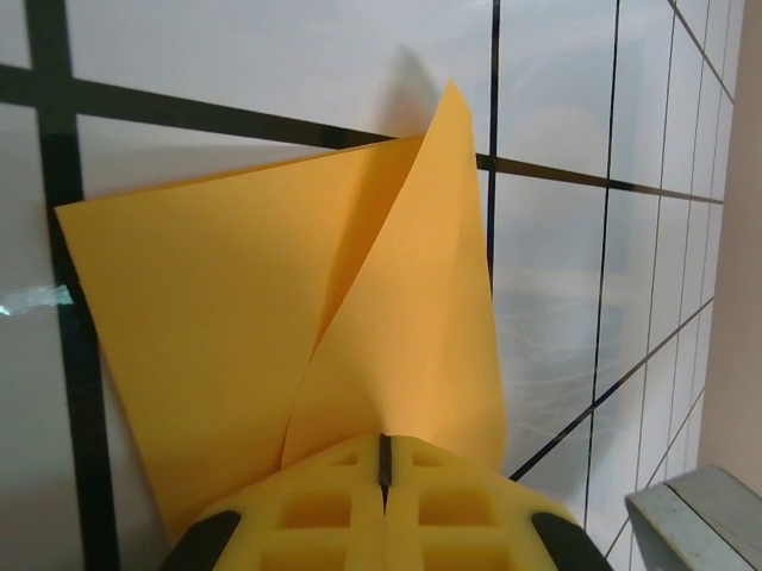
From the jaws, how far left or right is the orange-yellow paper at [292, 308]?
1.6 cm left to line up with the orange-yellow paper.
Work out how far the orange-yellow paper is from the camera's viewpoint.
Looks like 8.0 cm.
